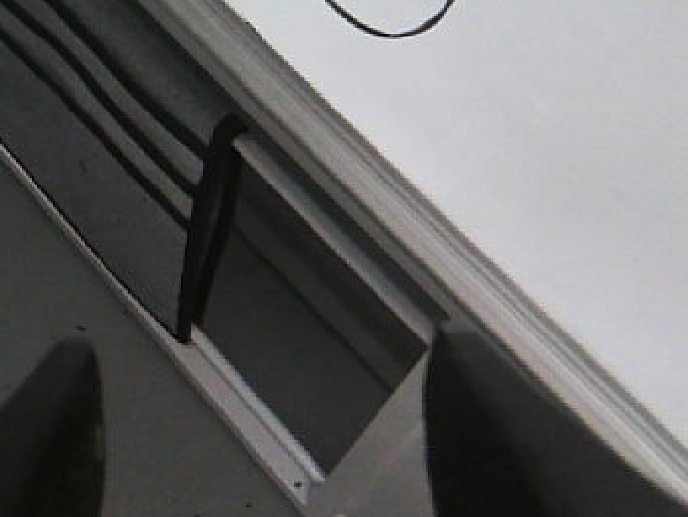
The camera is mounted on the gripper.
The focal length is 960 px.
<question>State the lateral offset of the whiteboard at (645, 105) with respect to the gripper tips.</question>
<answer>right: 114 mm</answer>
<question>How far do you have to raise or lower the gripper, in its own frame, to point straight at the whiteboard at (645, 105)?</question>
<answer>down: 22 mm</answer>
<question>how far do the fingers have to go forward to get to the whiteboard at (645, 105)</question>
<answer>approximately 175 mm</answer>
